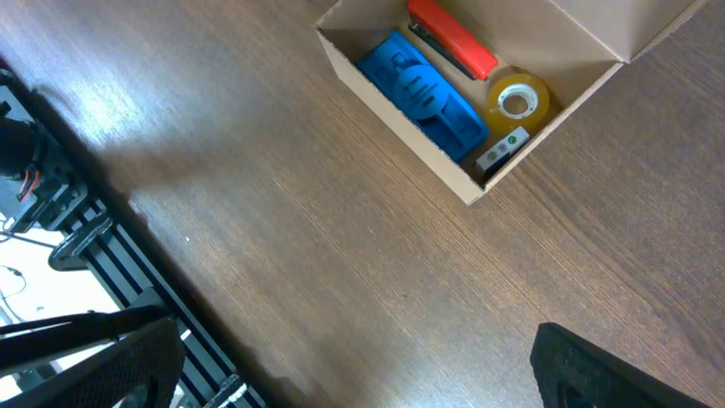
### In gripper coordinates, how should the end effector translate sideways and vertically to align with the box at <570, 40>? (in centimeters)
right by 16.2 and up by 6.8

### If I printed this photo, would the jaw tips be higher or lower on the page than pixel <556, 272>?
lower

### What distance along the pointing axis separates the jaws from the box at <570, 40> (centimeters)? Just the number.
23.8

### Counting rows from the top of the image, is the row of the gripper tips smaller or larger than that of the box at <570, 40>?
larger

